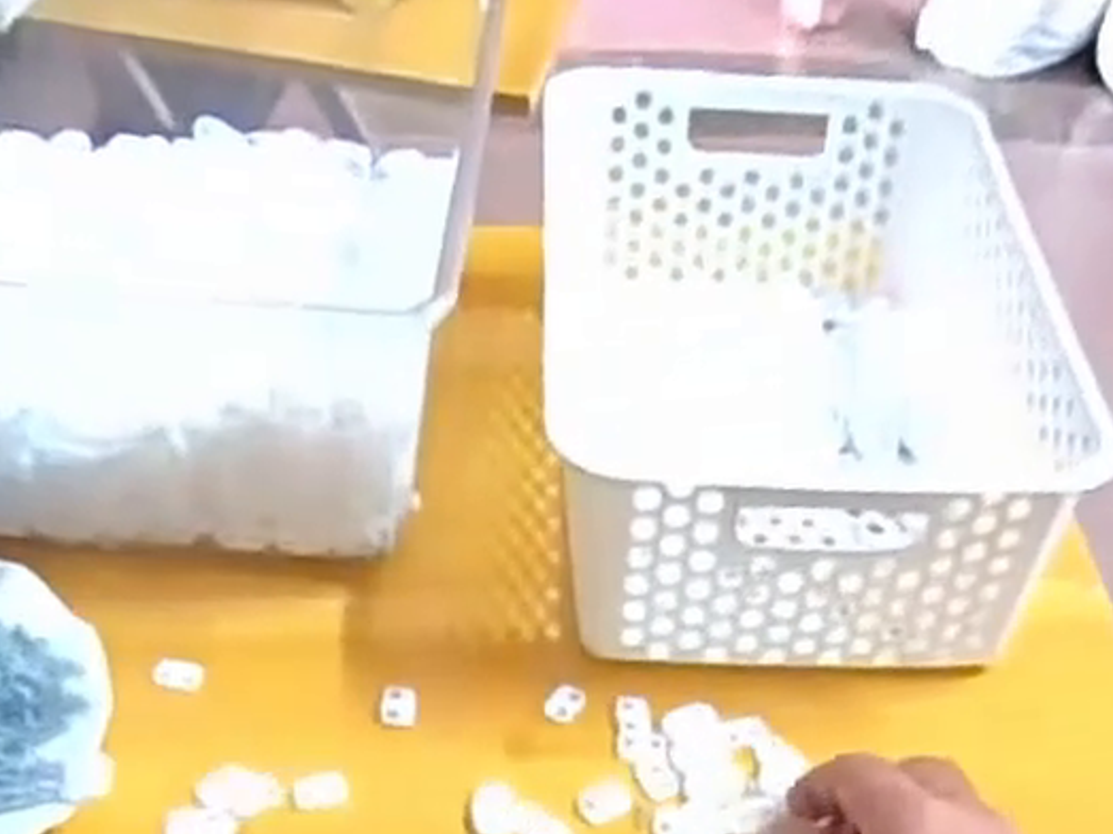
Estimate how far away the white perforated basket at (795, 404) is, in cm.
70.7
